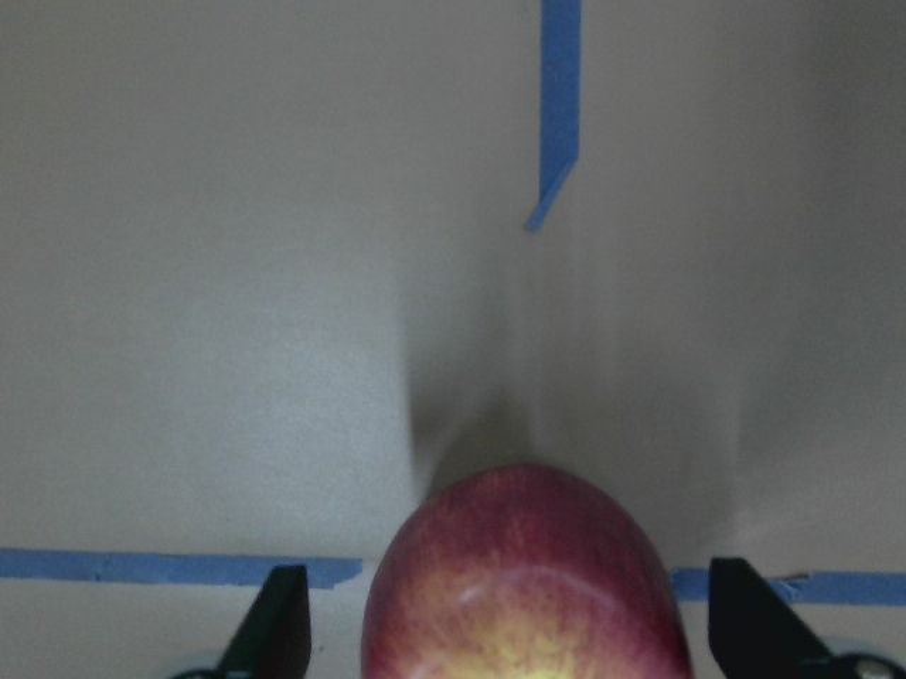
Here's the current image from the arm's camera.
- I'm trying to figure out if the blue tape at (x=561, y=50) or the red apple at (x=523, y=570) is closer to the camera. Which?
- The red apple, by the look of it.
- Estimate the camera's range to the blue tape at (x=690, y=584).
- Depth: 0.182 metres.
